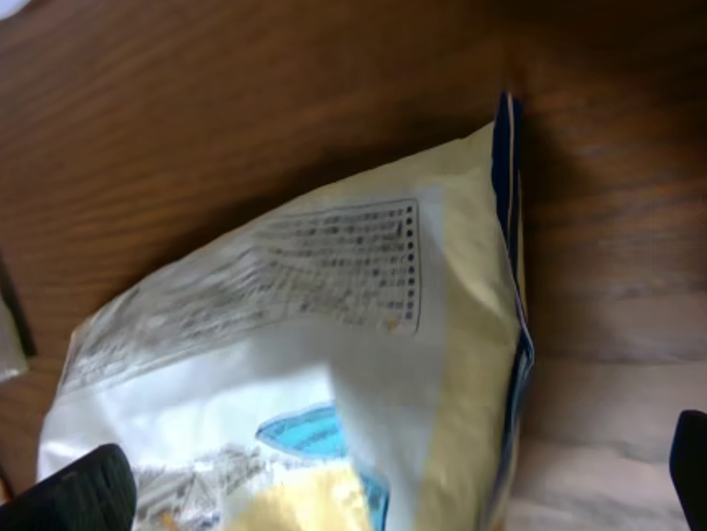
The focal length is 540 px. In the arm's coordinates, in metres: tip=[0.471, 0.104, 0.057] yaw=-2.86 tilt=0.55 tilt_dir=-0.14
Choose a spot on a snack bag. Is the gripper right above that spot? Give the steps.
Snack bag: pixel (298, 374)
Where the gripper would land: (432, 425)
Gap right in the picture ≈ -0.038 m
Gap up in the picture ≈ 0.003 m
Picture right, in the arm's axes = (cos(yaw), sin(yaw)) = (cos(-2.86), sin(-2.86)) = (-0.961, -0.278)
Picture up, in the arm's axes = (-sin(yaw), cos(yaw)) = (0.278, -0.961)
Move = gap right × picture right + gap up × picture up = -0.038 × (-0.961, -0.278) + 0.003 × (0.278, -0.961) = (0.037, 0.008) m
Goal = tip + move = (0.471, 0.104) + (0.037, 0.008) = (0.508, 0.112) m
Length of the move = √(0.037² + 0.008²) = 0.038 m
Lined up (within 0.02 m)? 0.038 ≥ 0.02, so no
